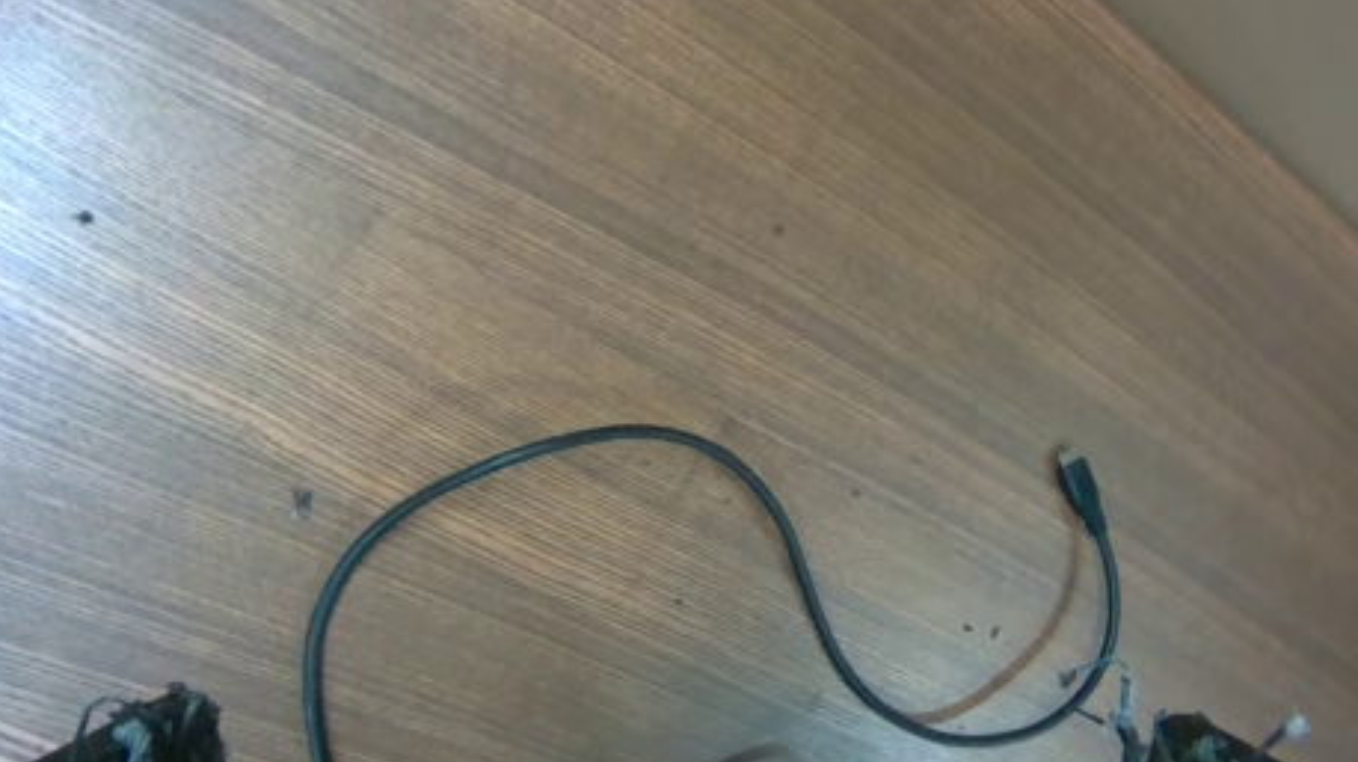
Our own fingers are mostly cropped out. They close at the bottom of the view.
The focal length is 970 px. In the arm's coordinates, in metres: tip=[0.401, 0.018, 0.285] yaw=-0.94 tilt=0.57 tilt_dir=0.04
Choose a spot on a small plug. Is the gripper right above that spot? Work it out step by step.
Small plug: pixel (1071, 466)
Where the gripper would land: (431, 502)
Offset right in the picture ≈ 0.312 m
Offset up in the picture ≈ 0.012 m
Picture right, in the arm's axes = (cos(yaw), sin(yaw)) = (cos(-0.94), sin(-0.94)) = (0.590, -0.808)
Picture up, in the arm's axes = (-sin(yaw), cos(yaw)) = (0.808, 0.590)
Move = offset right × picture right + offset up × picture up = 0.312 × (0.590, -0.808) + 0.012 × (0.808, 0.590) = (0.194, -0.245) m
Goal = tip + move = (0.401, 0.018) + (0.194, -0.245) = (0.595, -0.227) m
Distance to move = √(0.194² + (-0.245)²) = 0.313 m
Lined up (within 0.02 m)? 0.313 ≥ 0.02, so no
